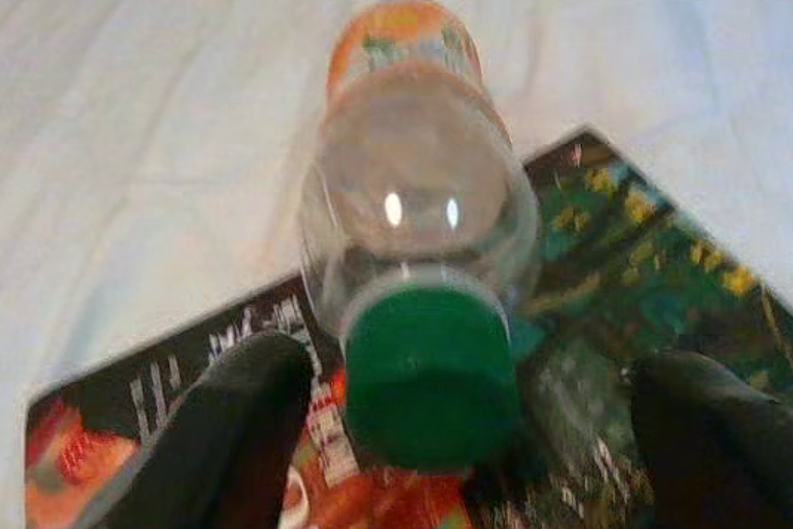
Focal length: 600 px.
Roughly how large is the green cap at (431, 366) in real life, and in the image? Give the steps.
Physical size ≈ 3.3 cm
Edges: (428, 288), (436, 469)
Apparent size = √((436 − 428)² + (469 − 288)²) = 181 px
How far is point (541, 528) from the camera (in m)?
0.147
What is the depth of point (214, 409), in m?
0.072
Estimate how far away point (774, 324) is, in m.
0.160
